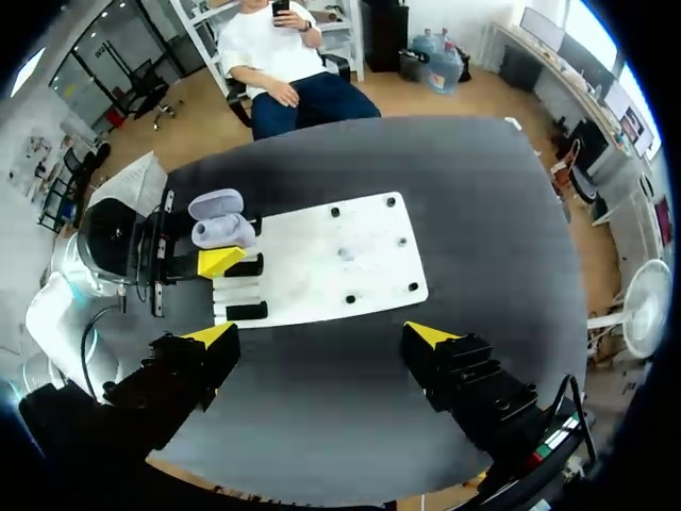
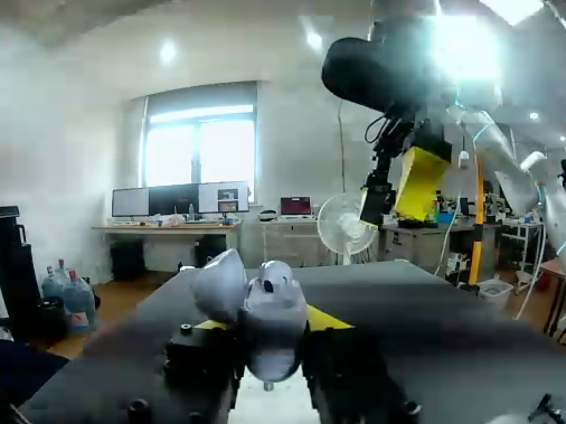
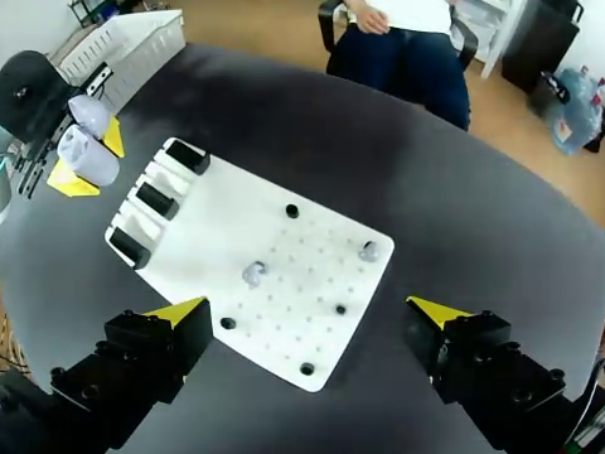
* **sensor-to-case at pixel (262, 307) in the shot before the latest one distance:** 8.9 centimeters
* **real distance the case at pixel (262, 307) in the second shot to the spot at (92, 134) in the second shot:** 311.6 centimeters
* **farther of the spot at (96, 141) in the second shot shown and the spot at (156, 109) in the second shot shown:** the spot at (156, 109) in the second shot shown
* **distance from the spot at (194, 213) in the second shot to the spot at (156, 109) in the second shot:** 175.9 centimeters
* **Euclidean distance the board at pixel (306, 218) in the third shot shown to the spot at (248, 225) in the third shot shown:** 5.7 centimeters
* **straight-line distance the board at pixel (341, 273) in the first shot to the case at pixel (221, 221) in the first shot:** 17.1 centimeters
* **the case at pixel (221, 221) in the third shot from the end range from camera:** 16.0 centimeters
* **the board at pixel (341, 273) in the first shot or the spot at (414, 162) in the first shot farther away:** the spot at (414, 162) in the first shot
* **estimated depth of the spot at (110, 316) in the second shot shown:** 147.8 centimeters
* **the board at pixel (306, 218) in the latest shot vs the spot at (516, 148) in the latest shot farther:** the spot at (516, 148) in the latest shot
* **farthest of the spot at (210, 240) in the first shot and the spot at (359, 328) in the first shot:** the spot at (359, 328) in the first shot
